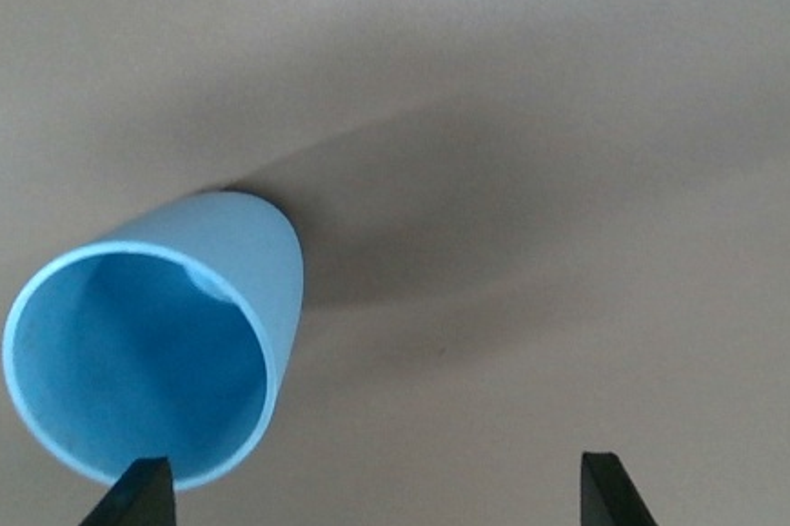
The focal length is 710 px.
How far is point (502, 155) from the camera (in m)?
0.29
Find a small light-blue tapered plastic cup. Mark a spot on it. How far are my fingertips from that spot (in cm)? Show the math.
Where the fingertips would meet: pixel (377, 468), depth ~ 16.4 cm
Small light-blue tapered plastic cup: pixel (148, 341), depth ~ 27.7 cm
Ahead = object depth - fingertip depth = 27.7 - 16.4 = 11.3 cm
Right of the fingertips ~ -9.8 cm
Down from the fingertips ~ -0.9 cm
Total distance = sqrt(ahead**2 + right**2 + down**2) = sqrt(11.3**2 + (-9.8)**2 + (-0.9)**2) = 15.0 cm
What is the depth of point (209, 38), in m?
0.28
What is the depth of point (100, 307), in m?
0.27
